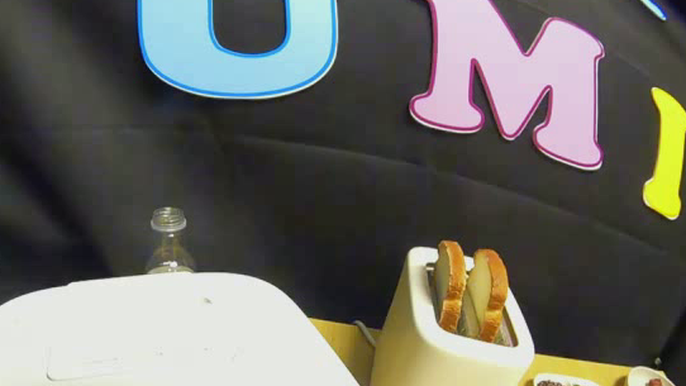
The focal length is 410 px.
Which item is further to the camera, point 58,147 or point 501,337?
point 58,147

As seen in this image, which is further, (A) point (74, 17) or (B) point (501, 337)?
(A) point (74, 17)

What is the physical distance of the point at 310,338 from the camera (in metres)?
0.241

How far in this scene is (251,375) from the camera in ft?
0.646

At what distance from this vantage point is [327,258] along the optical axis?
638 millimetres

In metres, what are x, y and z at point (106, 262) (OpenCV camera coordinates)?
(-0.404, 0.126, 0.600)

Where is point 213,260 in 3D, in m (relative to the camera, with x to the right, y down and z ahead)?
(-0.208, 0.122, 0.617)

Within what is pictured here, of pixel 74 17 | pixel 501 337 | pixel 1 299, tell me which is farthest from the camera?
pixel 1 299

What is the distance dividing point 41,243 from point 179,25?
0.505 metres

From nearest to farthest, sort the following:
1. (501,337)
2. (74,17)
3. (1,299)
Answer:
(501,337)
(74,17)
(1,299)

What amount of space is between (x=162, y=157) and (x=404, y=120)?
14.37 inches

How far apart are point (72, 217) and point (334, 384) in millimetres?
587

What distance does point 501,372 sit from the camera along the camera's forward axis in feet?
0.999

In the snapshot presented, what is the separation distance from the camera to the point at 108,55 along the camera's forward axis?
1.713 ft

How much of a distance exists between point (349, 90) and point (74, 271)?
1.960 feet

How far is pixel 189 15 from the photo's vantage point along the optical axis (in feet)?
1.730

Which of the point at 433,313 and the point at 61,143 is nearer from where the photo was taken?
the point at 433,313

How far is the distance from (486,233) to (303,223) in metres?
0.301

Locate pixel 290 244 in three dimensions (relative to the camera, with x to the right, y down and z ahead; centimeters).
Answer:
(-8.3, 9.2, 62.6)

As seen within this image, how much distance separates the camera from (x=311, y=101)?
22.76 inches

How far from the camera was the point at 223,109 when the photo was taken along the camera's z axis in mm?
566

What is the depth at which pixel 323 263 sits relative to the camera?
25.20 inches

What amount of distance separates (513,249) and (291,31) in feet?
1.639
